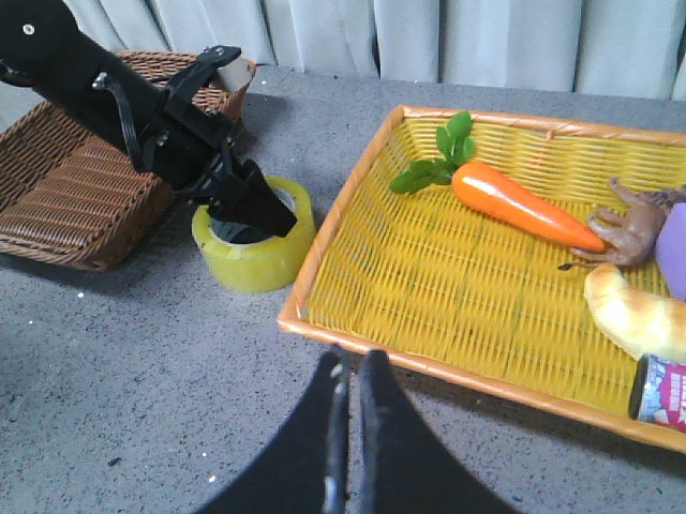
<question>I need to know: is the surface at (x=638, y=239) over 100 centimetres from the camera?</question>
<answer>No.</answer>
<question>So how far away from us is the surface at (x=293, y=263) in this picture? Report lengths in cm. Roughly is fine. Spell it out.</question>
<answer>Forty-seven centimetres.</answer>
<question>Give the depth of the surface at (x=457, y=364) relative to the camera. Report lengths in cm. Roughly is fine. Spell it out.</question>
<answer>Thirty-nine centimetres.</answer>
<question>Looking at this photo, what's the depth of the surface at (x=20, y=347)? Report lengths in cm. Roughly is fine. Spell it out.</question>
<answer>Forty-seven centimetres.</answer>
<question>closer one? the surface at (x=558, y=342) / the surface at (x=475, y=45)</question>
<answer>The surface at (x=558, y=342).</answer>
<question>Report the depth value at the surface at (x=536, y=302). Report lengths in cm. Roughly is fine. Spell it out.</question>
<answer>Forty-three centimetres.</answer>
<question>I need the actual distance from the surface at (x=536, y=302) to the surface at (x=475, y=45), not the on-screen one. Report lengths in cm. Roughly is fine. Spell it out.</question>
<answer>Thirty-six centimetres.</answer>
